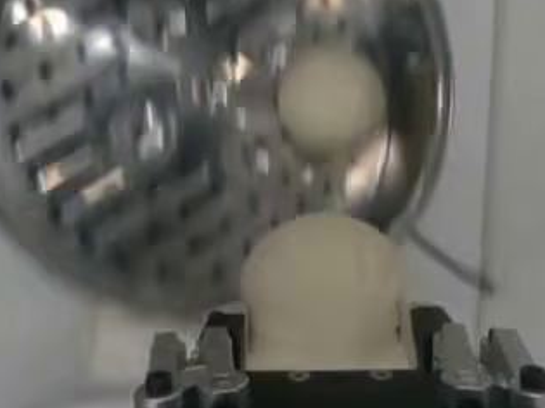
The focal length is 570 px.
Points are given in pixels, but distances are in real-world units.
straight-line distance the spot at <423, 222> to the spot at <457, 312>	10 centimeters
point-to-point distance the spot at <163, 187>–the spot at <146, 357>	19 centimeters
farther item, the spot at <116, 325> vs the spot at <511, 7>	the spot at <511, 7>
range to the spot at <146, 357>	50 centimeters
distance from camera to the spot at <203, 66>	39 centimeters
